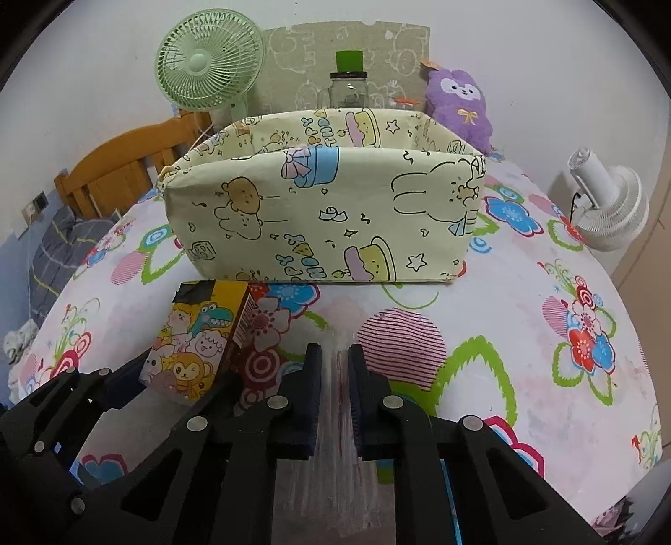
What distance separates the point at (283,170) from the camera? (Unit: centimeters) approximately 11.7 centimeters
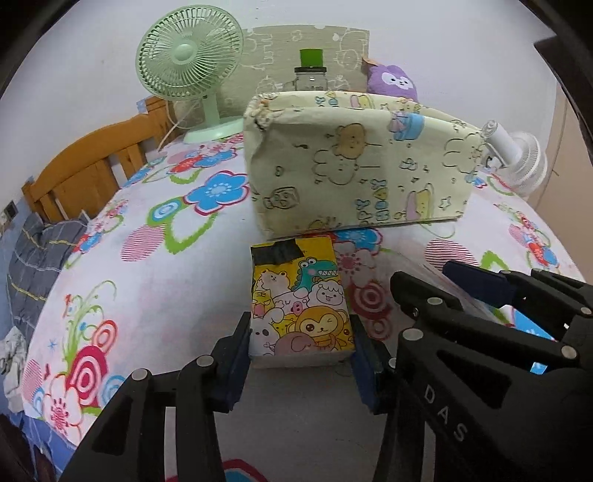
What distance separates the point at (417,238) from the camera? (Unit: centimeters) approximately 17.7 centimeters
